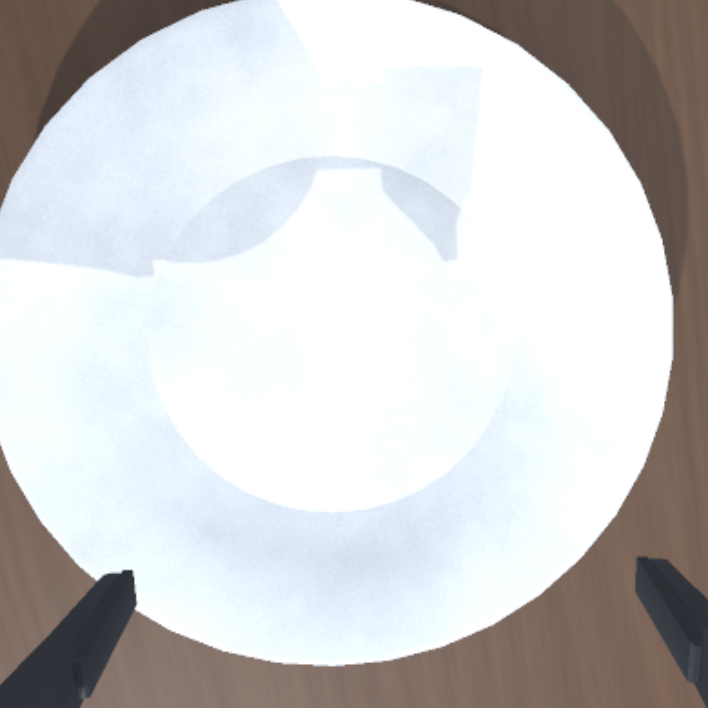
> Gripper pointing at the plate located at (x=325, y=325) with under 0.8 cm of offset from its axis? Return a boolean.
false
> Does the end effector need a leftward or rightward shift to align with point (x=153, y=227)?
Compared with the jaws, point (x=153, y=227) is off to the left.
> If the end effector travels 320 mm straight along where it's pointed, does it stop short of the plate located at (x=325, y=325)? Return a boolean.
false
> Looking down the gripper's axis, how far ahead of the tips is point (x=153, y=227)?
In the pointing direction, the distance still to close between the jaws and point (x=153, y=227) is 0.133 m.
